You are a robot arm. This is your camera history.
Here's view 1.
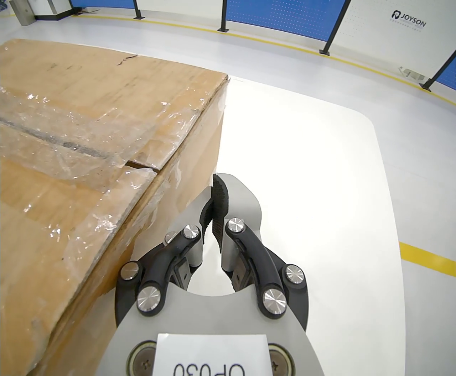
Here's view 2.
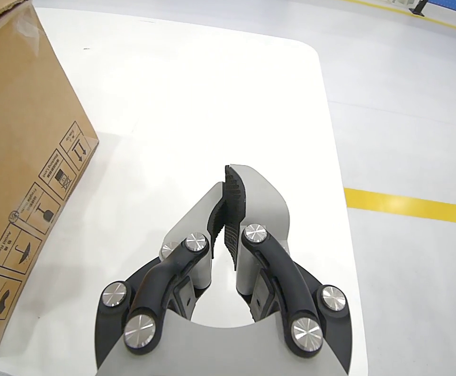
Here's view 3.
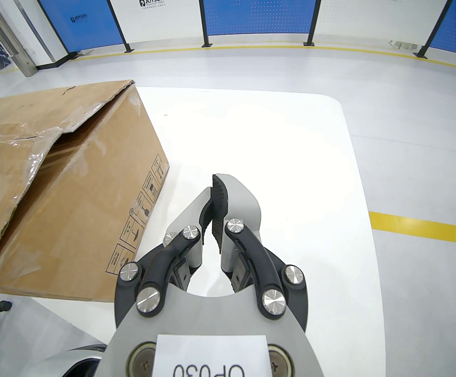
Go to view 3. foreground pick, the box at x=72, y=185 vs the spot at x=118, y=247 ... box at x=72, y=185
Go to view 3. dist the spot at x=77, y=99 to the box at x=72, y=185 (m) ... 0.121
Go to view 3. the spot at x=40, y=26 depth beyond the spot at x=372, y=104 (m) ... 1.236
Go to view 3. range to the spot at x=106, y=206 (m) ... 0.184
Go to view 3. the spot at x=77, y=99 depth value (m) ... 0.197
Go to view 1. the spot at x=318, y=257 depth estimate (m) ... 0.225
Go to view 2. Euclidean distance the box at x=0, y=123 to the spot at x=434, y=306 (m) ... 1.224
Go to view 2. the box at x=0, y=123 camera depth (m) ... 0.157
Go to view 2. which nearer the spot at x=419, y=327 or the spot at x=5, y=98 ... spot at x=5, y=98
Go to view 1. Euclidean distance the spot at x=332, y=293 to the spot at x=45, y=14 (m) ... 4.882
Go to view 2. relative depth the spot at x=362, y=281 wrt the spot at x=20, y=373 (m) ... 0.657
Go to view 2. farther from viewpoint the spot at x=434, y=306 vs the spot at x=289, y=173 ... spot at x=434, y=306
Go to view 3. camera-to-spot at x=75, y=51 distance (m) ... 3.090
